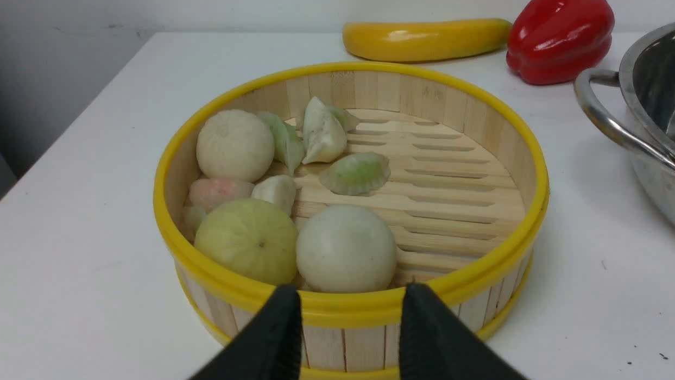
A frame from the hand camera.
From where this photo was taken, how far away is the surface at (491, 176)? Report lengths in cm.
about 31.8 cm
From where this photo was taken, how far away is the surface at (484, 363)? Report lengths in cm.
about 8.0 cm
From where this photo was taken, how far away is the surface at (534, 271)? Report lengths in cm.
about 29.0 cm
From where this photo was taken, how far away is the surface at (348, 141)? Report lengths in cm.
about 35.5 cm
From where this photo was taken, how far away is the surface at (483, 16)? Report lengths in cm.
about 53.6 cm
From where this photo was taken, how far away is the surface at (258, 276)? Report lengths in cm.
about 23.1 cm
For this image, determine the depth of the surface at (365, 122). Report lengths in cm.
about 37.3 cm
